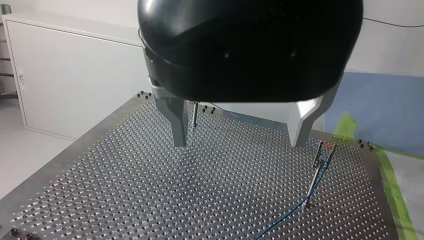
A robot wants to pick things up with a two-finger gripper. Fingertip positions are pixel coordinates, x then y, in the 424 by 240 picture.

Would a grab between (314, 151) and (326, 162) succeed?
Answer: Yes

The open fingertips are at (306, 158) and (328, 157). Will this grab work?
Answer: Yes

